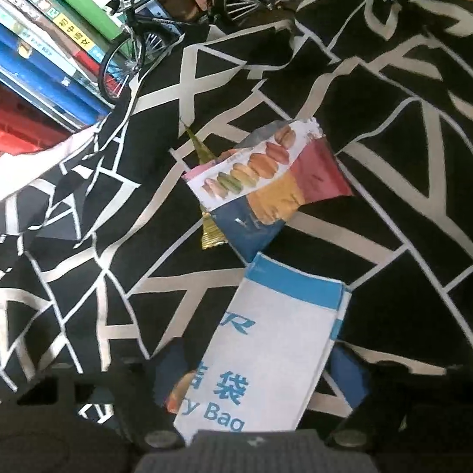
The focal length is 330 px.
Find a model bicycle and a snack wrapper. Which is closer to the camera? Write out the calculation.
Model bicycle: pixel (146, 37), depth ≈ 18.0 cm
Snack wrapper: pixel (255, 190), depth ≈ 14.1 cm
Depths: 14.1 < 18.0
Closer to the camera: snack wrapper
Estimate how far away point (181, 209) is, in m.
0.197
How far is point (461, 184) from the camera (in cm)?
13.8
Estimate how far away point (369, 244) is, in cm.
16.1
